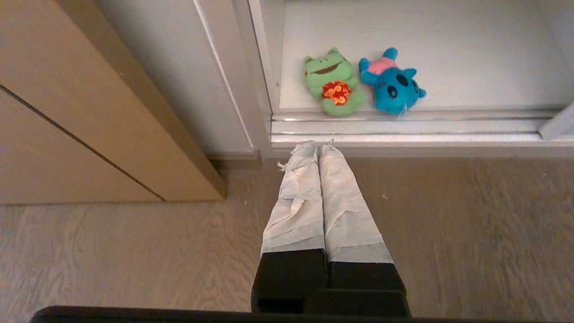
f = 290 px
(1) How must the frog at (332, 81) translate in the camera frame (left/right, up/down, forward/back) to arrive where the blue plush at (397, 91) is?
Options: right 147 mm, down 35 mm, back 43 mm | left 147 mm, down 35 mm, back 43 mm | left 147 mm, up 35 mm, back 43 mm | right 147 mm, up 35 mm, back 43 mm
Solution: right 147 mm, down 35 mm, back 43 mm
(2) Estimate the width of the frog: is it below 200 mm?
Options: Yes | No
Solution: Yes
